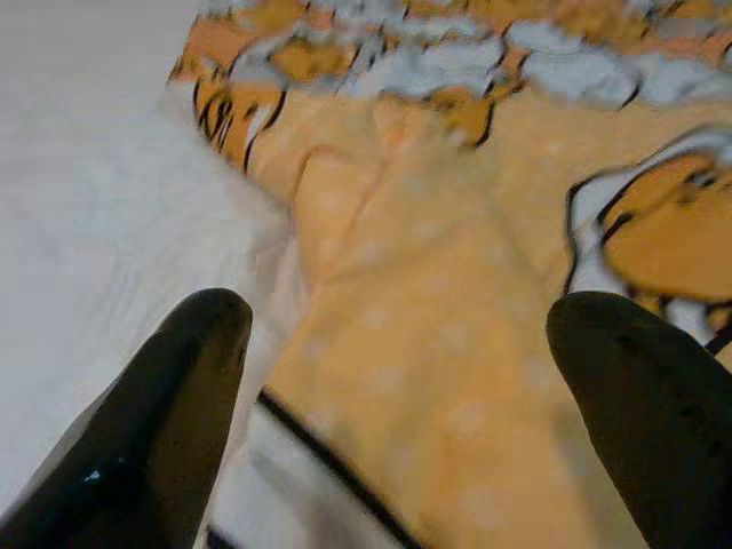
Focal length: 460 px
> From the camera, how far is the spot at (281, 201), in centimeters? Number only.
29.5
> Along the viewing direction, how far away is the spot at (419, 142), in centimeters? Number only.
25.5
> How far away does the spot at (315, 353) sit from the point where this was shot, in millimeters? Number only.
172
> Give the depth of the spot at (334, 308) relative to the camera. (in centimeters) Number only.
18.5
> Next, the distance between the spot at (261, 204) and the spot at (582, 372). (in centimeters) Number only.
25.4
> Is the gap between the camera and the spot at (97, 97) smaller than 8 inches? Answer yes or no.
No
